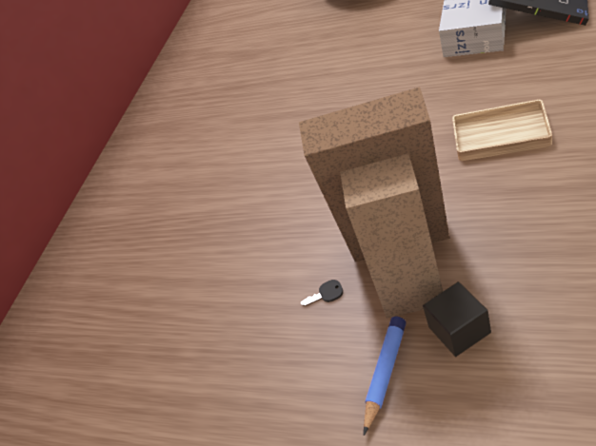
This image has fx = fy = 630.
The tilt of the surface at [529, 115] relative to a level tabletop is 2 deg.
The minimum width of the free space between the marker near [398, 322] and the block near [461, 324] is 2.0 centimeters.
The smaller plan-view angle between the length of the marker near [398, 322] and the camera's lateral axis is 69 deg.
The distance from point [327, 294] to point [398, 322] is 8.8 centimeters.
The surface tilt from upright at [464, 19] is 90 deg.
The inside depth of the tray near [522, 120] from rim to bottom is 1.2 centimeters.
